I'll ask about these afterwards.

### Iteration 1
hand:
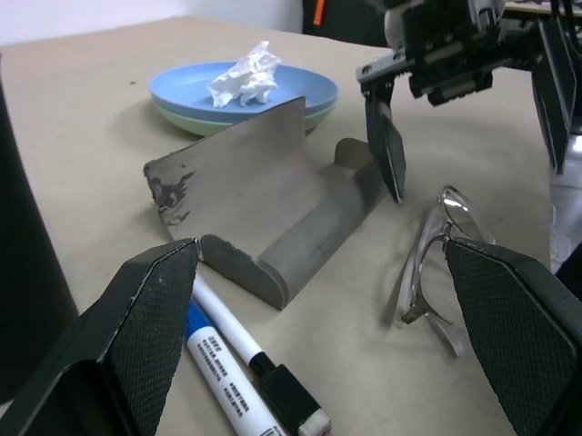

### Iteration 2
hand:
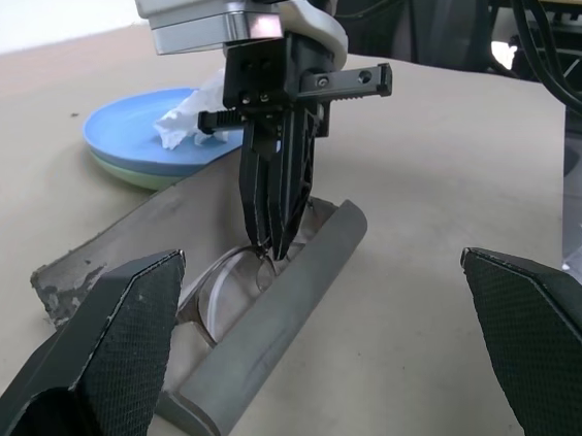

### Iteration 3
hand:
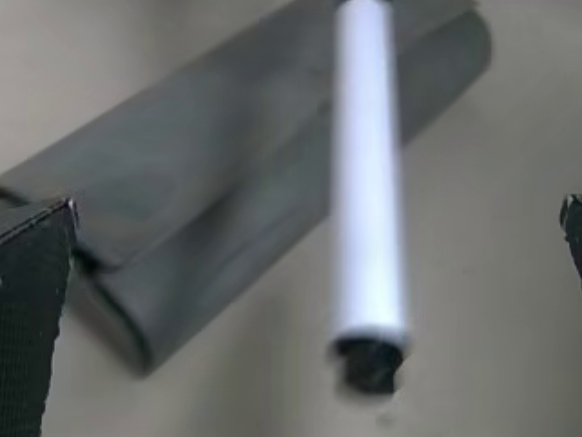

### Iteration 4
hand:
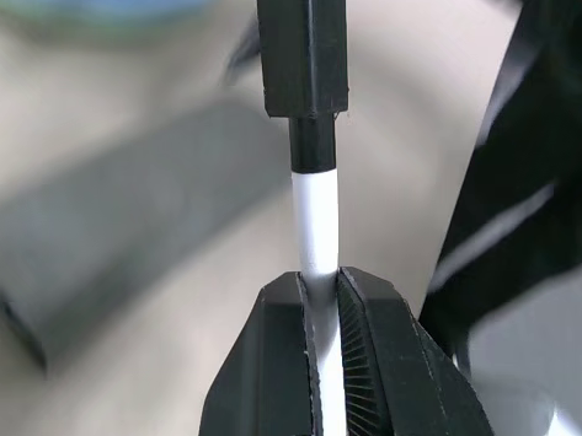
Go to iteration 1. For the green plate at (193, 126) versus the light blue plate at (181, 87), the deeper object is the light blue plate.
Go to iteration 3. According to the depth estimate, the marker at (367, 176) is 11.7 centimeters from the camera.
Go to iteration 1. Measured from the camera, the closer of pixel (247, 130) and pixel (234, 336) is pixel (234, 336).
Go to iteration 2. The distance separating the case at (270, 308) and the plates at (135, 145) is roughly 21.8 centimeters.
